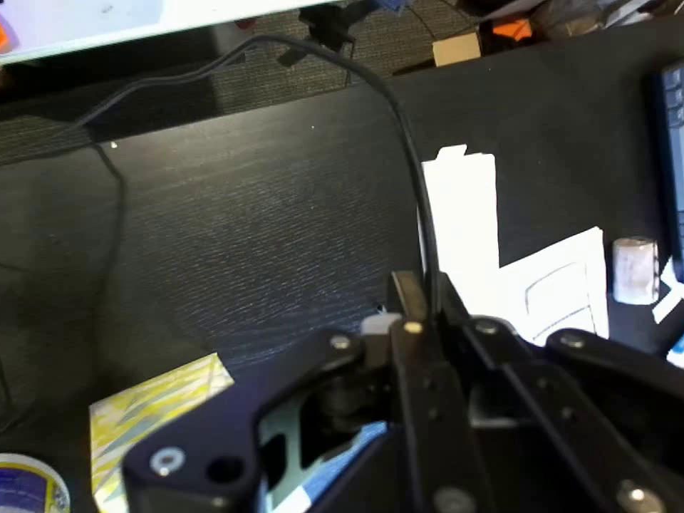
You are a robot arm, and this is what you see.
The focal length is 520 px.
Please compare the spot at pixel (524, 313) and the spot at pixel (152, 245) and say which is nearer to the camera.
The spot at pixel (152, 245)
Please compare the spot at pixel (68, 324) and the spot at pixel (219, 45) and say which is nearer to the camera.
The spot at pixel (68, 324)
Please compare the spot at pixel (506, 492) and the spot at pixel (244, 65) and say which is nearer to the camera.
The spot at pixel (506, 492)
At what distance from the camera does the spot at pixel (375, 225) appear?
About 0.532 meters
